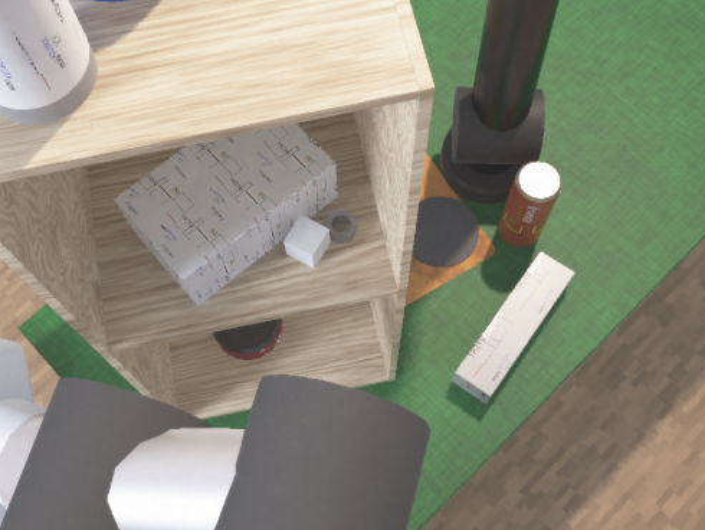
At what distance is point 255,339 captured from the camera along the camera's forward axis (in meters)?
0.996

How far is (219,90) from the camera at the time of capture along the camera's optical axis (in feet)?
1.486

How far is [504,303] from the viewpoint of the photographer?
3.326 feet

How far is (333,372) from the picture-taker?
101.6 cm

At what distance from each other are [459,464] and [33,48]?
726mm

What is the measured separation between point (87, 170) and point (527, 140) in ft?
1.654

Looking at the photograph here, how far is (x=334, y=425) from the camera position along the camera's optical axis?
40.6 centimetres

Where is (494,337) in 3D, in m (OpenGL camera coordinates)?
(0.166, -0.085, -0.998)

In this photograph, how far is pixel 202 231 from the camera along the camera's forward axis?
686 millimetres

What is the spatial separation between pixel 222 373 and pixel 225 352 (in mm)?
26

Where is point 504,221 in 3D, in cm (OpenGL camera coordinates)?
(18.6, 5.4, -105.2)

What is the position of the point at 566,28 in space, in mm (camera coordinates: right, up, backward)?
(298, 331, -1208)

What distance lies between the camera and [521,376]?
102.0 cm

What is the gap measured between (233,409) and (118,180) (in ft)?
1.127

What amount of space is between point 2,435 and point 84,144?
0.208 m

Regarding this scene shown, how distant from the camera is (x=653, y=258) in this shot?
3.528 ft

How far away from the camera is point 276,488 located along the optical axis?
0.397 m
